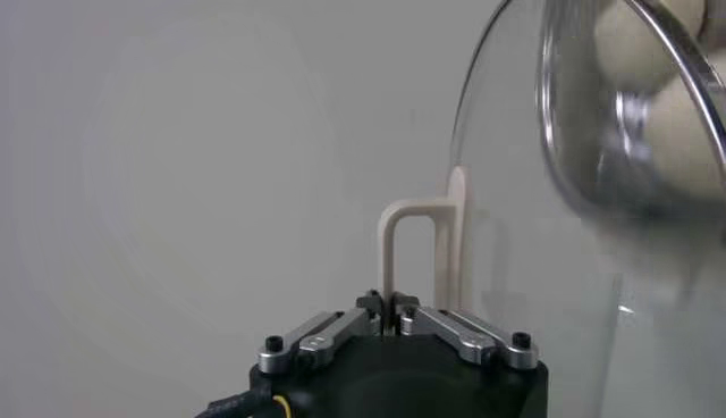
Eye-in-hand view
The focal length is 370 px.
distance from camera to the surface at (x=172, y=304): 56.8 cm
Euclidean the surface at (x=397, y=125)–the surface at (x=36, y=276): 58.7 cm
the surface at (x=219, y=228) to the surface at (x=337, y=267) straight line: 18.2 cm
